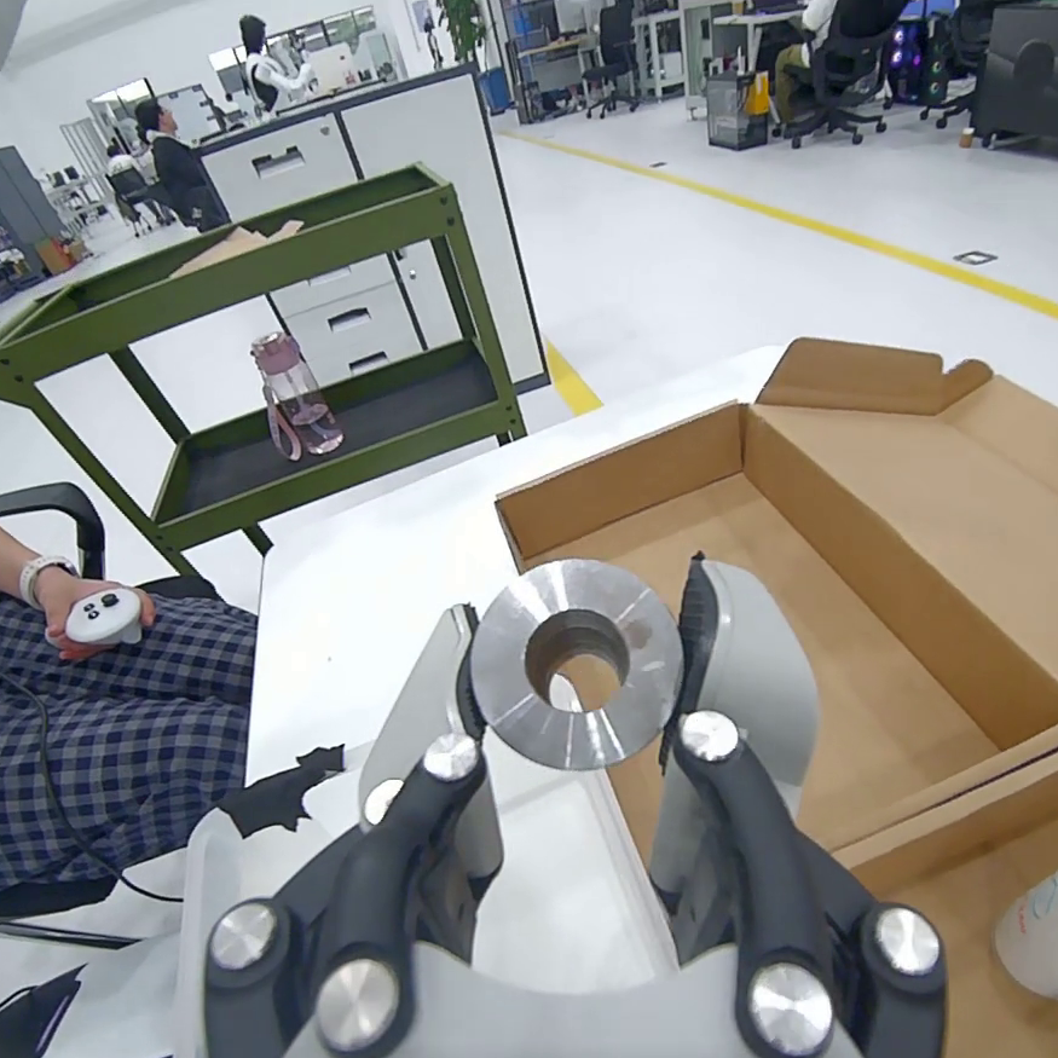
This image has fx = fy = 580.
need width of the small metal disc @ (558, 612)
I'd estimate 39 mm.
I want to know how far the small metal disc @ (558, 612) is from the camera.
Close to 111 mm.
